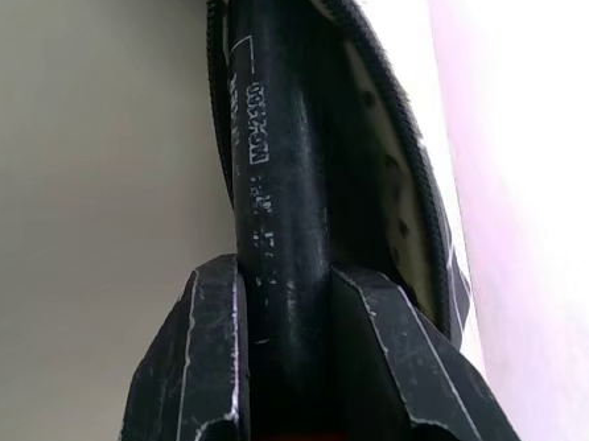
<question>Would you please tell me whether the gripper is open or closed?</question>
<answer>The gripper's fingers are apart, with a black cylindrical object between them.</answer>
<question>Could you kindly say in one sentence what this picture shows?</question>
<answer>The picture shows a close-up view of a black cylindrical object with faded lettering between two dark gripper fingers, next to what looks like an open fabric case.</answer>
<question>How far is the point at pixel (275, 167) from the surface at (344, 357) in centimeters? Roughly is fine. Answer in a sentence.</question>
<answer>Measured in 3D, the distance from the point at pixel (275, 167) to the surface at (344, 357) is 4 cm.</answer>
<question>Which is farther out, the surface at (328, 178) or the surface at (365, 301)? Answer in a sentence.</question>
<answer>Between the surface at (365, 301) and the surface at (328, 178), the one that lies farther from the camera is the surface at (328, 178).</answer>
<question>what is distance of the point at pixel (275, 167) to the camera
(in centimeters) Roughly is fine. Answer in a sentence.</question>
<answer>The camera depth at the point at pixel (275, 167) is 10 cm.</answer>
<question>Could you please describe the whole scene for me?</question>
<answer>A long, black cylindrical object with worn, pale printing on it lies between two dark gripper fingers. Beside it is the dark edge of what looks like an open fabric case or pouch with a pale, dark-spotted area. There is a plain greyish surface on the left and a bright, pinkish-white area on the right.</answer>
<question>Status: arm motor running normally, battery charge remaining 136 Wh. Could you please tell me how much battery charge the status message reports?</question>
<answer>136 Wh</answer>
